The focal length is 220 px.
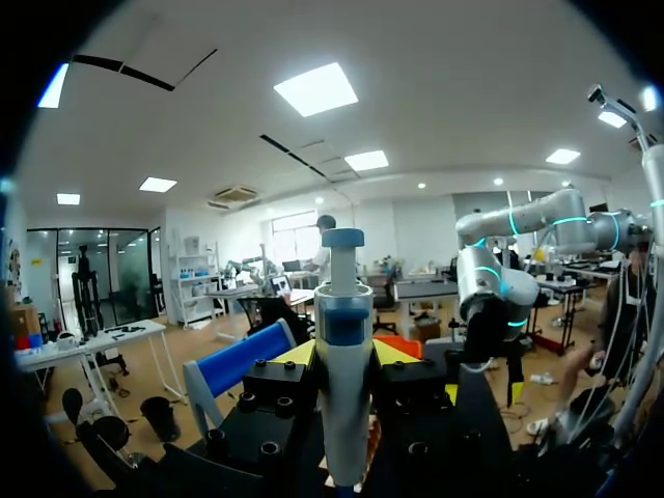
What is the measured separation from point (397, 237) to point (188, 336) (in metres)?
5.083

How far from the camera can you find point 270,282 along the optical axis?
2.410m

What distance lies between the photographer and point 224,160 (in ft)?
8.307

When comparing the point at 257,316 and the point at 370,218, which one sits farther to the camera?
the point at 370,218

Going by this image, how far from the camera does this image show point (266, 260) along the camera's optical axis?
10.797 feet

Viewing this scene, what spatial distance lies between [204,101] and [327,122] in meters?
1.348

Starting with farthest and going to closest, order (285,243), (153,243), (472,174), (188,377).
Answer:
(285,243)
(153,243)
(472,174)
(188,377)

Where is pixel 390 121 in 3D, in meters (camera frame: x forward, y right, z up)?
(2.142, 0.556, 1.592)

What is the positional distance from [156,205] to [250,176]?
2.513 m

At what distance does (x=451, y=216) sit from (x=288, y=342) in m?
5.465

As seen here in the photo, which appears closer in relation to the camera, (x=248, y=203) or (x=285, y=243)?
(x=248, y=203)

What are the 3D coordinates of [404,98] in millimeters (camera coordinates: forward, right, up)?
(1673, 605, 1588)

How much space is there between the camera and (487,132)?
2.102 meters

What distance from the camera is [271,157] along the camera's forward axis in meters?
2.751

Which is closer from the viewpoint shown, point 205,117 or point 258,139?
point 205,117

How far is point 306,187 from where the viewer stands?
14.097 ft

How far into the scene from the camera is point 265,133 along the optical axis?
2119 mm

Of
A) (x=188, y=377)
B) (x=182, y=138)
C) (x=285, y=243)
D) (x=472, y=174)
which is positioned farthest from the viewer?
(x=285, y=243)

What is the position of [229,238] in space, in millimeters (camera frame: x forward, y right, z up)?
(5309, -2991, 577)

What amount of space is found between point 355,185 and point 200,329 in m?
4.147

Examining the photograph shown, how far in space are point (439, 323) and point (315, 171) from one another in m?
3.019

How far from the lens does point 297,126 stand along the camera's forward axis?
6.874 ft

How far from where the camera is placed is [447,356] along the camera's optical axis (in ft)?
0.995
